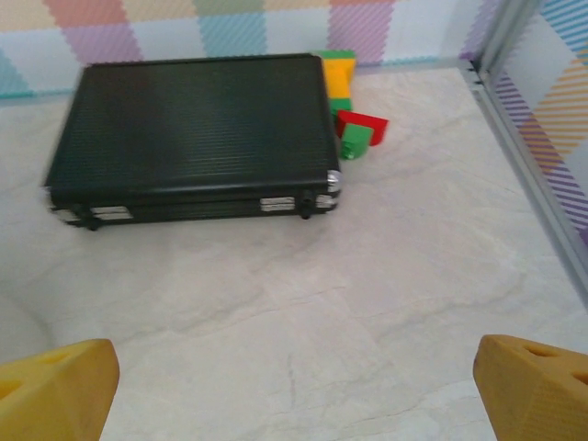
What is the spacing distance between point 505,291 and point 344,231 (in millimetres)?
171

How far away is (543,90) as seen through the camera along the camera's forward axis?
0.479 meters

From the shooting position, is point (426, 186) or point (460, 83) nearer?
point (426, 186)

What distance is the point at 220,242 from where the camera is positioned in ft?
1.277

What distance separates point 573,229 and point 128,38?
2.027 ft

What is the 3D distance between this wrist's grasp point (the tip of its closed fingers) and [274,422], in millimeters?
249

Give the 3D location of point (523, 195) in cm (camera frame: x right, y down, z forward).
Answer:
(27.1, -3.1, 41.5)

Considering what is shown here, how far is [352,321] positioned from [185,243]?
0.192 meters

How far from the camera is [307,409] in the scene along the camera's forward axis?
12.10 inches

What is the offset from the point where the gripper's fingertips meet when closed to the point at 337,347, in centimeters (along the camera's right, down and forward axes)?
(4.3, 8.1, 24.0)

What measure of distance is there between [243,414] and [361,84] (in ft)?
1.444

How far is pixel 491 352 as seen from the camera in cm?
8.6

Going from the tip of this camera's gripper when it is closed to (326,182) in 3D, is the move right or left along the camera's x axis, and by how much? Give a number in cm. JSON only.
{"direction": "right", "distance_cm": 3.4}

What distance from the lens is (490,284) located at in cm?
36.2

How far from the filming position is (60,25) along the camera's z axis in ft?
1.489

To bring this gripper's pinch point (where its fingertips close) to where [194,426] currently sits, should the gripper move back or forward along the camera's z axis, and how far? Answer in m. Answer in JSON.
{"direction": "forward", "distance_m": 0.208}

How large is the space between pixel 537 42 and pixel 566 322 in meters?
0.369

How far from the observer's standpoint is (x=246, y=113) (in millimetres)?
393

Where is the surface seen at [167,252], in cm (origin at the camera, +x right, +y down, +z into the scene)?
(-13.0, 3.2, 38.3)

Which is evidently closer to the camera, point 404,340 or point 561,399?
point 561,399

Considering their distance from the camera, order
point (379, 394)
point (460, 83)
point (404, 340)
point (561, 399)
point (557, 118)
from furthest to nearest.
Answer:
1. point (460, 83)
2. point (557, 118)
3. point (404, 340)
4. point (379, 394)
5. point (561, 399)

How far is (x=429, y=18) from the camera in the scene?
1.661ft

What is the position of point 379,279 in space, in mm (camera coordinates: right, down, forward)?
(91, 59, 366)

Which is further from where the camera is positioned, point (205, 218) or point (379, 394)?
point (205, 218)

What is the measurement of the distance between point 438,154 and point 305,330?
0.897ft

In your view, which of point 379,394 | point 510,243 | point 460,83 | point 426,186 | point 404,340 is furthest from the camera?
point 460,83

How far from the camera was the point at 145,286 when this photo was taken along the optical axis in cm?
36.4
